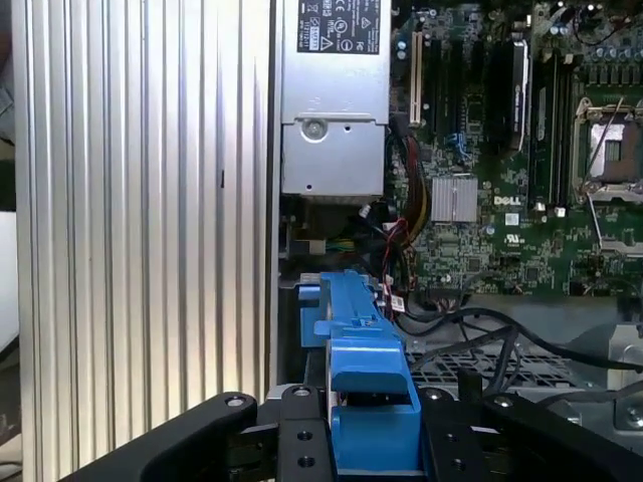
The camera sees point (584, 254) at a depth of 15.5 inches.
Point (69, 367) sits 17.5 inches from the camera.
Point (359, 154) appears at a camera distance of 9.8 inches.
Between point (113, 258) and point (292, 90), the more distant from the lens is point (113, 258).
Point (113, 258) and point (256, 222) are 6.5 inches apart.
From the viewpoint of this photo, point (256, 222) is 17.1 inches away.
